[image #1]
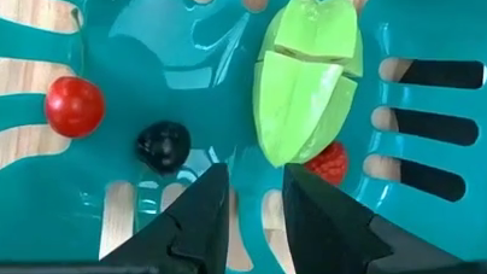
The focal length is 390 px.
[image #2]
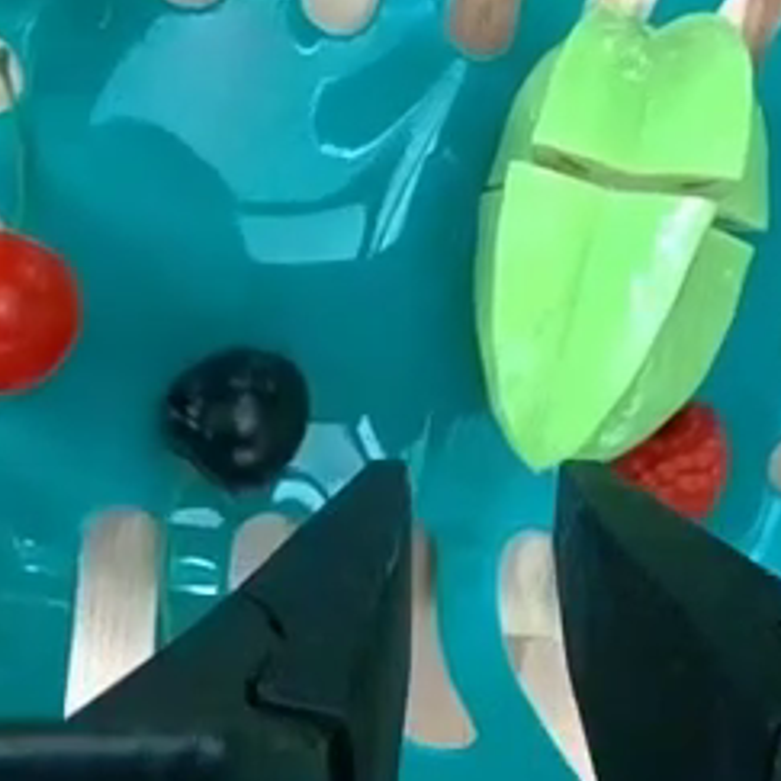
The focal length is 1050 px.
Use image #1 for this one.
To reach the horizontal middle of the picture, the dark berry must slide right.
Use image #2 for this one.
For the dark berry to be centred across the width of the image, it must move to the right.
